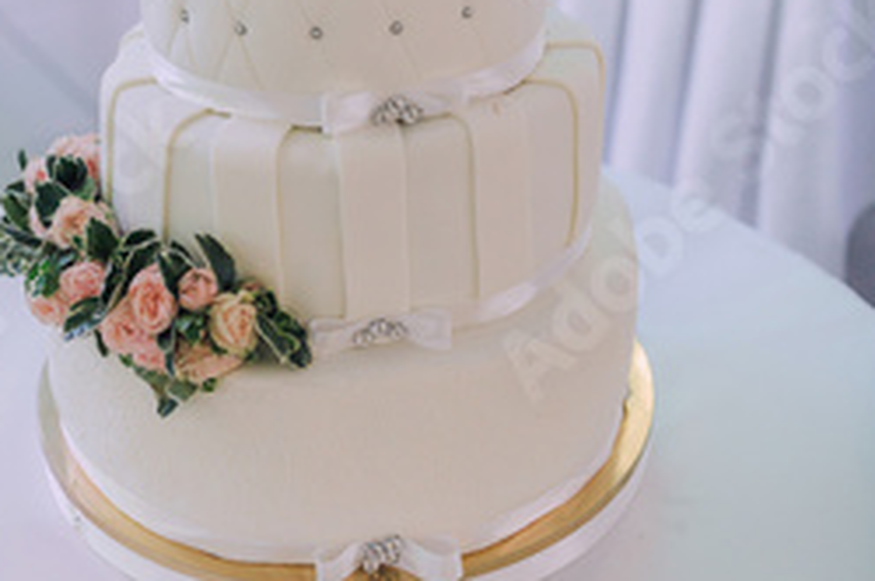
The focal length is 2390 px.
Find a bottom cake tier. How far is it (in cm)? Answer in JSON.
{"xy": [372, 428], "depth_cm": 133.8}
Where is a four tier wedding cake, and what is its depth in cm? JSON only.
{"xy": [351, 166], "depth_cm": 130.5}
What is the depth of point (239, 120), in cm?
133.9
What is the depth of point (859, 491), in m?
1.458
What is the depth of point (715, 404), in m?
1.545
